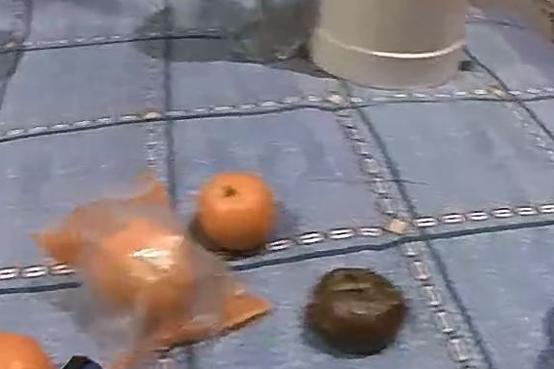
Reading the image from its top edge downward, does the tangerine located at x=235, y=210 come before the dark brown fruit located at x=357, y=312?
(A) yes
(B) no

A

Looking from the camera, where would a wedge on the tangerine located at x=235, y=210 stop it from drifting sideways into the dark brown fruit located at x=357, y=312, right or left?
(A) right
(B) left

A

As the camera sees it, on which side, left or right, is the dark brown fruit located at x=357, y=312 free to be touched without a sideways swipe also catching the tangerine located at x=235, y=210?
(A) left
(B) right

B

